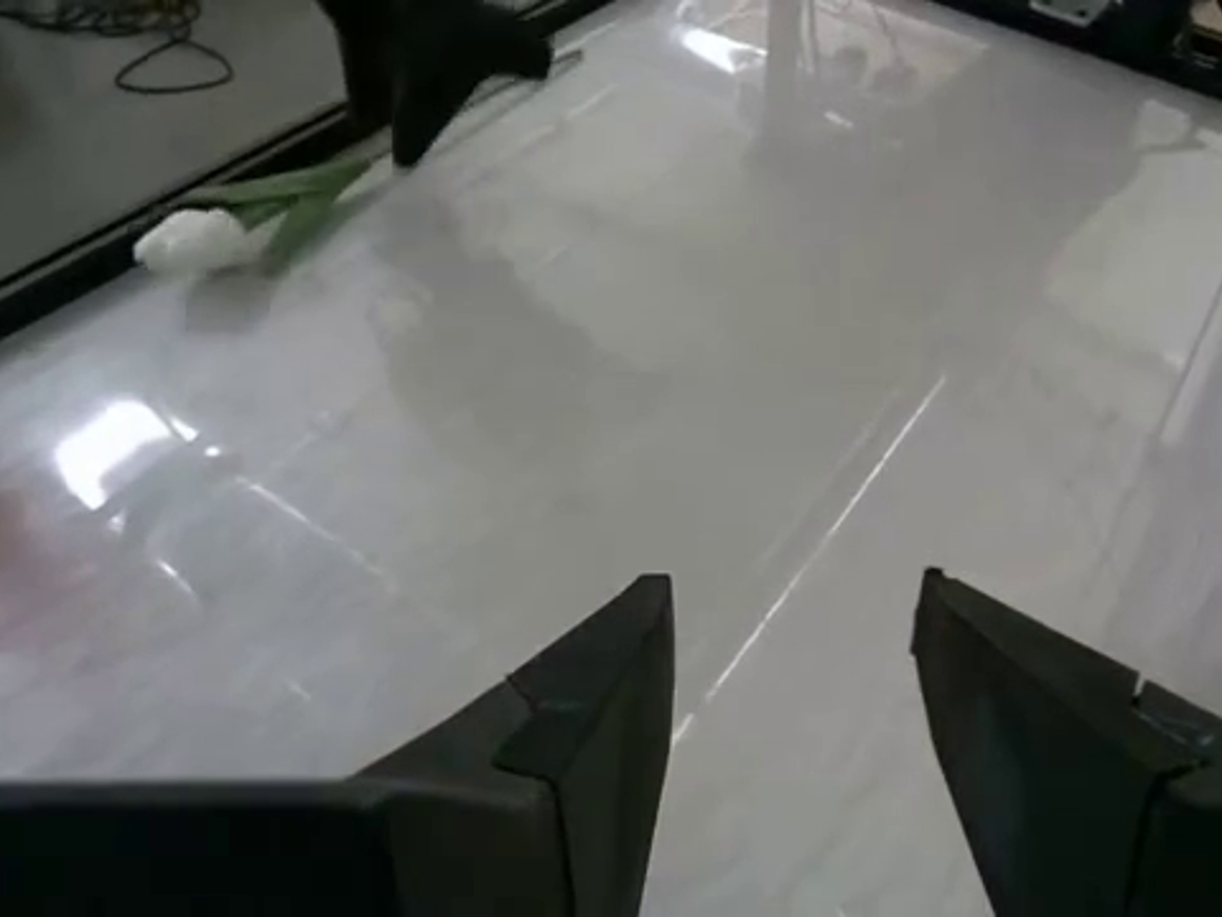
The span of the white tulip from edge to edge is 0.033 metres.
